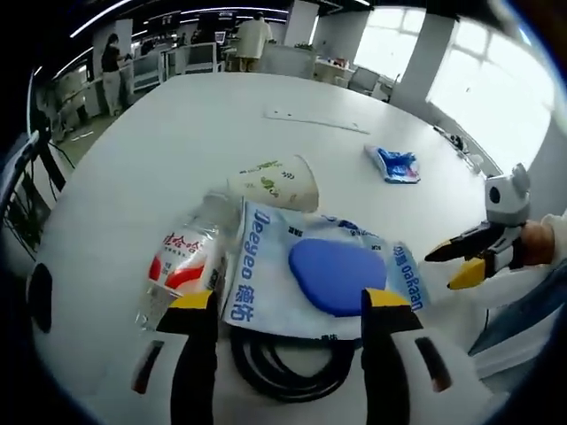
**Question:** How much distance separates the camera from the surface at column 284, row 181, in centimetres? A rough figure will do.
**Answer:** 17 centimeters

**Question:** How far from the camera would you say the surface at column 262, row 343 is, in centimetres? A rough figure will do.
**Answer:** 12 centimeters

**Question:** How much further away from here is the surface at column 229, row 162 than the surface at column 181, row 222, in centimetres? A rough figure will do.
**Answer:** 8 centimeters

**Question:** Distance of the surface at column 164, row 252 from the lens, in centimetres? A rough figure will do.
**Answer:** 11 centimeters

